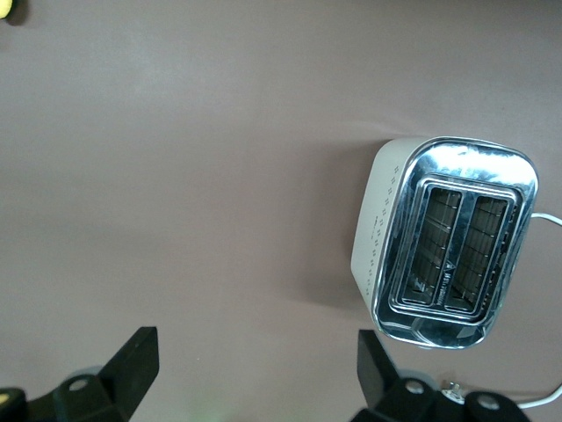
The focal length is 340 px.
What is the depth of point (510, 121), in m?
0.53
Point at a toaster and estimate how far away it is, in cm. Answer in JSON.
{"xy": [448, 204], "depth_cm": 38.9}
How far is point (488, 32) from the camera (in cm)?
50.2
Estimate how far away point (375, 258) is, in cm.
41.6
